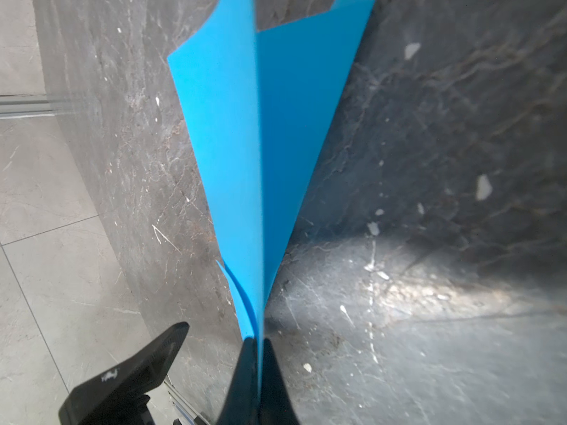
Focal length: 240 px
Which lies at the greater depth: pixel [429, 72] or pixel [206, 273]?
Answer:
pixel [206, 273]
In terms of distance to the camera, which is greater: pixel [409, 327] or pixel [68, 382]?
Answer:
pixel [68, 382]
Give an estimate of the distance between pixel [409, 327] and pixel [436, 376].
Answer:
0.02m
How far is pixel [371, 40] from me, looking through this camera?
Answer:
0.08m
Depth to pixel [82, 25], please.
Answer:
0.23m
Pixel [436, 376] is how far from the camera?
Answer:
0.11m
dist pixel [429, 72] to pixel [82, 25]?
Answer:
0.34m
